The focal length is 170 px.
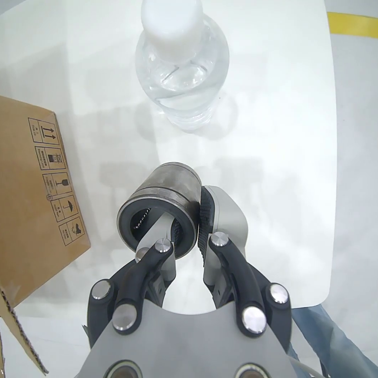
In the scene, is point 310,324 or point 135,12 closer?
point 135,12

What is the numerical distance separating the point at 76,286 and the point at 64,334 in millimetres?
1245

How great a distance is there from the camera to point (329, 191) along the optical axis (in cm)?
25.9

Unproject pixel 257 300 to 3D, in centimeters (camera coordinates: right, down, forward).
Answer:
(2.7, 4.4, 6.6)

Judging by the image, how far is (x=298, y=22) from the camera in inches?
8.79

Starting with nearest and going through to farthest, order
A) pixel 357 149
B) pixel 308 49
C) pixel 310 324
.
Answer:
pixel 308 49
pixel 310 324
pixel 357 149

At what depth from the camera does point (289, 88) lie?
9.47 inches

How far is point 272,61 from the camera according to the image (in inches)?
9.29

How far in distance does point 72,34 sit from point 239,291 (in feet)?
1.274

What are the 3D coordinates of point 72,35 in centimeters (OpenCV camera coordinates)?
(-17.9, -23.5, 25.0)

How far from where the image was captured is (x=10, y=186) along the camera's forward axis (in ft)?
0.620

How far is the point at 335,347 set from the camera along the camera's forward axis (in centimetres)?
44.2

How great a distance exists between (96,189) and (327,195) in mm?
373

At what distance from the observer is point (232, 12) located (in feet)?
0.745

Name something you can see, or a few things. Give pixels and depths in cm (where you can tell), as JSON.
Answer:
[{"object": "tabletop", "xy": [286, 179], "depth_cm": 26.3}, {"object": "water bottle", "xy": [183, 71]}, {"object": "steel bearing", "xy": [165, 190]}]

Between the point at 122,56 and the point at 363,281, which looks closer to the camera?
the point at 122,56

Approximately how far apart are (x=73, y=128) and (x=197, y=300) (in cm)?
36.6

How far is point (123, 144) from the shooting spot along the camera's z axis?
27.5cm
